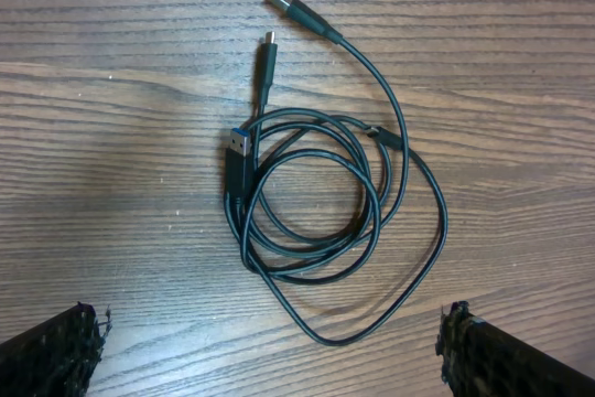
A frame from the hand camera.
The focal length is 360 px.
Along the gripper's forward direction, how far do the fingertips have left to the smaller plug at 269,44?
(A) 159 millimeters
(B) 272 millimeters
Answer: (A) 159 millimeters
What three-part shift, in the hand's frame, reaches the USB plug at 239,149 in mm?
Answer: left: 20 millimeters, then up: 9 millimeters, then forward: 122 millimeters
Lateral shift needed to align the end effector with the smaller plug at 269,44 in mm?
Answer: left: 3 millimeters
Should the gripper go up or down in the onboard camera view so it's aimed squarely at the smaller plug at 269,44?
(A) up
(B) down
Answer: (A) up
